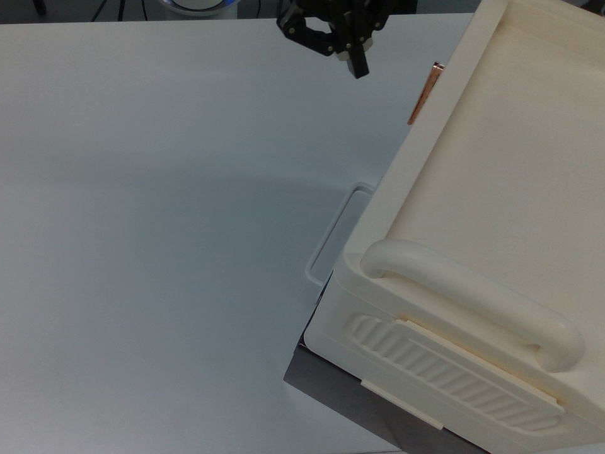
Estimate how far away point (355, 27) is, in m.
0.545
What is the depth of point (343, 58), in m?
0.572
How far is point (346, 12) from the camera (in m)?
0.533
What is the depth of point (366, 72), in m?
0.585
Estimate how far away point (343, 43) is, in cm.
55.3
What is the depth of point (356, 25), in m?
0.544
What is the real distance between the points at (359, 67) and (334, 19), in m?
0.072
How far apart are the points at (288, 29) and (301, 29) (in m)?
0.013
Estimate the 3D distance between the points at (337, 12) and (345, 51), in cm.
4.6
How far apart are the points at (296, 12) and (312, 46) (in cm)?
3.7
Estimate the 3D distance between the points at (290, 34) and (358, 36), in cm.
7.2
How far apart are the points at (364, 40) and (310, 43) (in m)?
0.057
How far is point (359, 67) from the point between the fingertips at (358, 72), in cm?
1.2
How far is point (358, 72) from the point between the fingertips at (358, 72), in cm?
1.3
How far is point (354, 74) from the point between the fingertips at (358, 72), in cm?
1.4
